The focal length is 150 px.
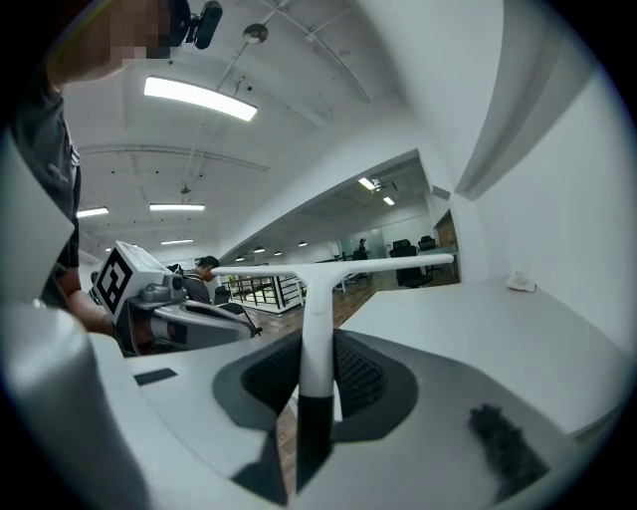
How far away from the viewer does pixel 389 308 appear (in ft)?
2.585

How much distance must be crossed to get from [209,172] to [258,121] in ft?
6.112

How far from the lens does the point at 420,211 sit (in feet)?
15.240

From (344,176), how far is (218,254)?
5.534 m

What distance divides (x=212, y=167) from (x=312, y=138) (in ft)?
7.571

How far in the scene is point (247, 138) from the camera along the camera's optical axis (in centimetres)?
216.8

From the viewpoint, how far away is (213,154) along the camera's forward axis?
85.29 inches

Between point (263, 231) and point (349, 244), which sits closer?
point (263, 231)

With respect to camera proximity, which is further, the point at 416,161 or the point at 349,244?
the point at 349,244

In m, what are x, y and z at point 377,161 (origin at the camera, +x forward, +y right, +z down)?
(1.718, 0.751, -1.223)

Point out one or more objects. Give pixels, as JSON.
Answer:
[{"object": "blade", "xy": [343, 266]}]

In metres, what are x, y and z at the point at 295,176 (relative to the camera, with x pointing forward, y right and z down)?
(2.648, -0.470, -1.490)

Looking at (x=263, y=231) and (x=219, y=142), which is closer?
(x=219, y=142)

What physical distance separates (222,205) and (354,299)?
4.935 metres

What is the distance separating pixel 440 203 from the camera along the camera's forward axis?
7.885ft

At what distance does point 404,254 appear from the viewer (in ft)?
8.466

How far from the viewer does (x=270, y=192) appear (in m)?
3.172

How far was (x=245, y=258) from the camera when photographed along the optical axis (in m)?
5.591
